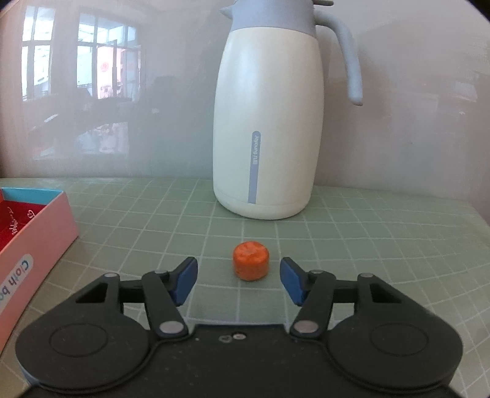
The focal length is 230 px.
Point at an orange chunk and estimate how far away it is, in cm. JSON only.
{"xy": [250, 265], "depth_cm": 17.1}
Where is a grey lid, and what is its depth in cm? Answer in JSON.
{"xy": [274, 15], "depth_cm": 16.1}
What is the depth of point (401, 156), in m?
0.327
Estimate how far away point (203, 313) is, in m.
0.154
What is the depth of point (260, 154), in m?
0.218
